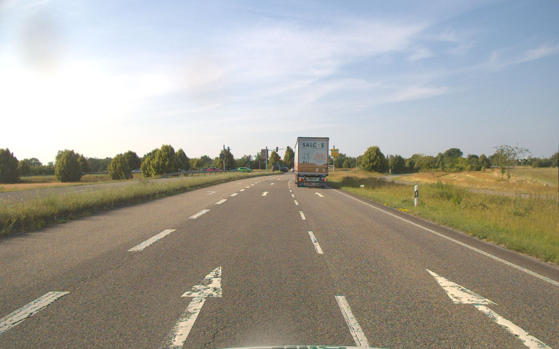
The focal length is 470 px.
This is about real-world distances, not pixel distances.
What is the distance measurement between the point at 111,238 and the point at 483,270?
24.2ft

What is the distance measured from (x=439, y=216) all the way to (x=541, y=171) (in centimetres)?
5751

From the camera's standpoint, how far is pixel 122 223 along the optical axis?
42.0ft

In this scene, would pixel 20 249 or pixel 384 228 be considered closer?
pixel 20 249

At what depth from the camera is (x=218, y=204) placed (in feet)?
64.0

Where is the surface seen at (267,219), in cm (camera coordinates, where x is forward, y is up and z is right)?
(1396, -136, -48)

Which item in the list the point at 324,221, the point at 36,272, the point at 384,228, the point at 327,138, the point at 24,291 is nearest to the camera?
the point at 24,291

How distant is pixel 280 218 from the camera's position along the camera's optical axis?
14493 mm

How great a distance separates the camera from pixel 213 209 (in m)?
17.4

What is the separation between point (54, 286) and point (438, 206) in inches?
618

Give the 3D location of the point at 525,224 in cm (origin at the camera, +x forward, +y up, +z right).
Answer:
(1353, -145, 695)

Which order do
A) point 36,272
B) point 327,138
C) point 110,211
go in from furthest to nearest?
point 327,138
point 110,211
point 36,272

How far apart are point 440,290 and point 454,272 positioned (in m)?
1.34

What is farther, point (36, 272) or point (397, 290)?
point (36, 272)

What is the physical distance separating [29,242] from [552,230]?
39.5 feet

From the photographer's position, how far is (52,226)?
12.0 metres

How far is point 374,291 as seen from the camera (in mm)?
5966

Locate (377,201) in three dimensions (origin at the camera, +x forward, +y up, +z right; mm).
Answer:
(23416, -1394, 4650)

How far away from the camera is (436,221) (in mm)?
14352

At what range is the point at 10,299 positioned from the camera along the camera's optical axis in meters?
5.46

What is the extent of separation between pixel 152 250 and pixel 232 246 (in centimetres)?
154

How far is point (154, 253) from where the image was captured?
8.39 meters

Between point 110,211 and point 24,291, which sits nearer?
point 24,291
